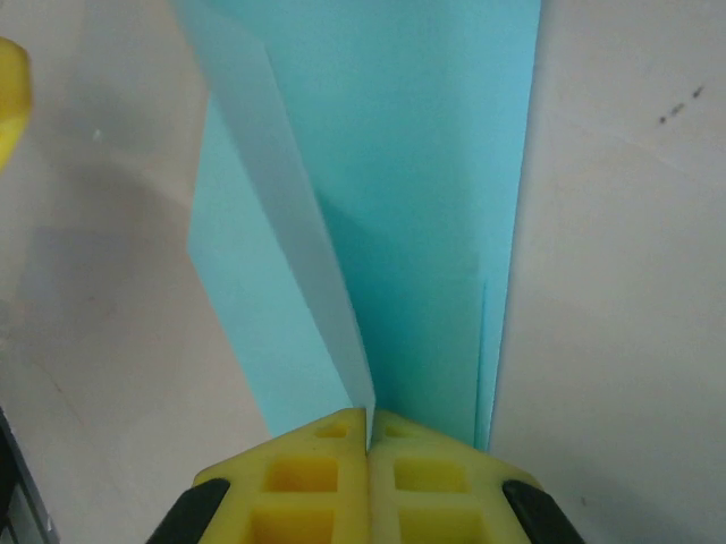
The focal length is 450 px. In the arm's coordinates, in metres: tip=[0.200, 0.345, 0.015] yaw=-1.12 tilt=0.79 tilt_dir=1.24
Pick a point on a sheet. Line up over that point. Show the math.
Sheet: at (431, 170)
Going straight down, the gripper lands at: (379, 426)
Gap right in the picture ≈ 0.015 m
Gap up in the picture ≈ 0.054 m
Picture right, in the arm's axes = (cos(yaw), sin(yaw)) = (cos(-1.12), sin(-1.12)) = (0.436, -0.900)
Picture up, in the arm's axes = (-sin(yaw), cos(yaw)) = (0.900, 0.436)
Move = gap right × picture right + gap up × picture up = 0.015 × (0.436, -0.900) + 0.054 × (0.900, 0.436) = (0.055, 0.010) m
Goal = tip + move = (0.200, 0.345) + (0.055, 0.010) = (0.255, 0.355) m
Length of the move = √(0.055² + 0.010²) = 0.056 m
Lined up to begin with (within 0.02 m)? 0.056 ≥ 0.02, so no
